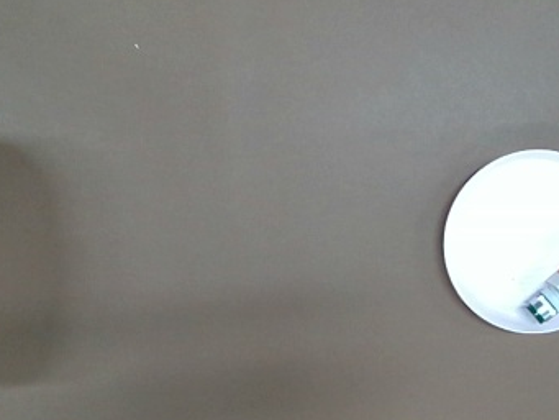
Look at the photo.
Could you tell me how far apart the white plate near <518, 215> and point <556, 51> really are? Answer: About 6.6 inches apart.
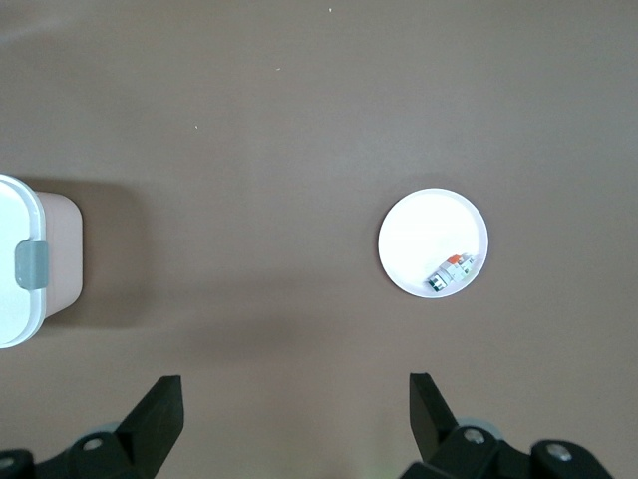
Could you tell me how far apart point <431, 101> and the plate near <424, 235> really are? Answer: About 8.8 inches apart.
